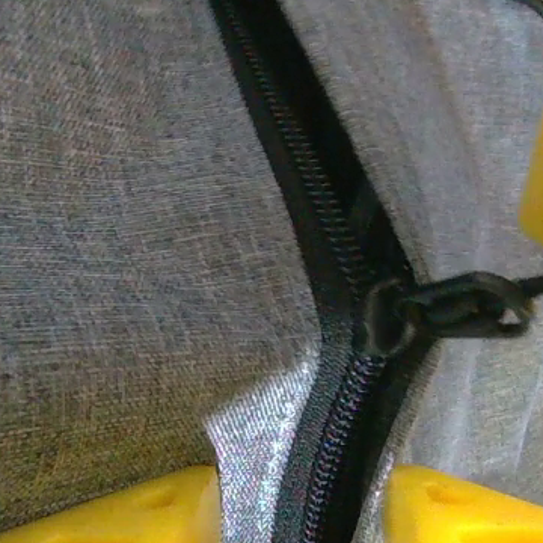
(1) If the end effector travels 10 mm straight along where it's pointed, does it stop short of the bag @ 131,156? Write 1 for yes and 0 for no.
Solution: 1
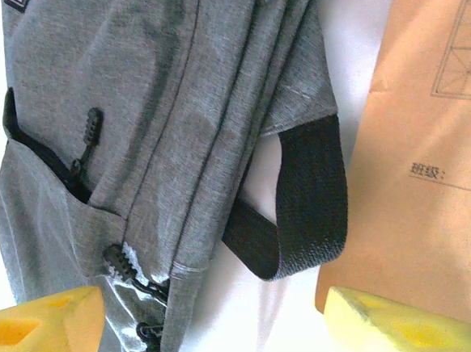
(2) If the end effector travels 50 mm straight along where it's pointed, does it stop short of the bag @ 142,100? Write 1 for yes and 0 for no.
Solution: 1
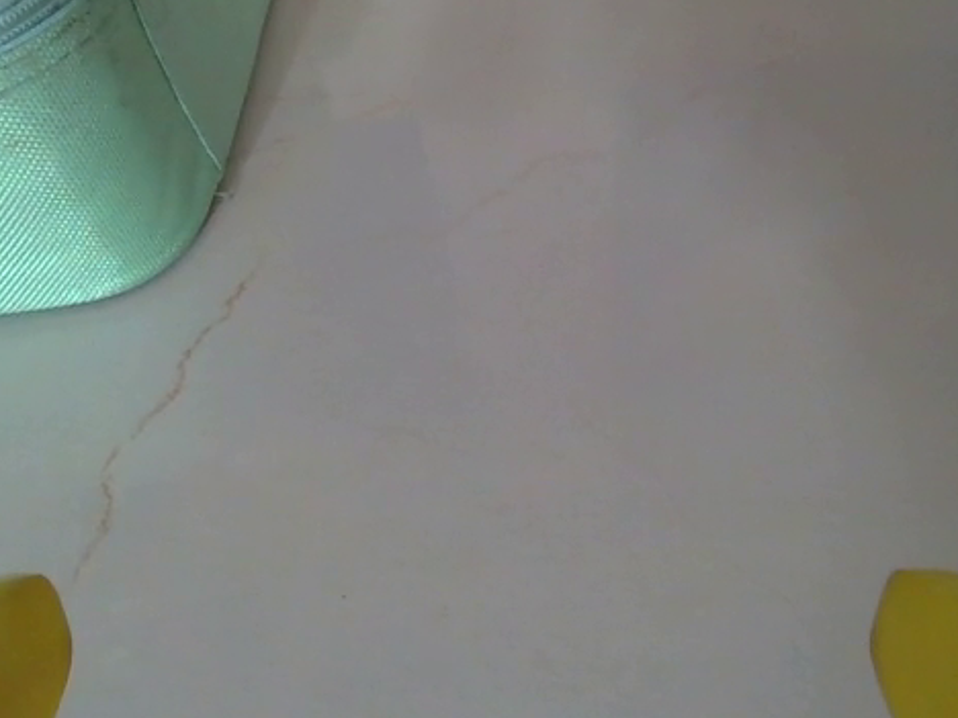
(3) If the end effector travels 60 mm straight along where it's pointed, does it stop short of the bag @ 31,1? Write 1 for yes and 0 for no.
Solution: 1
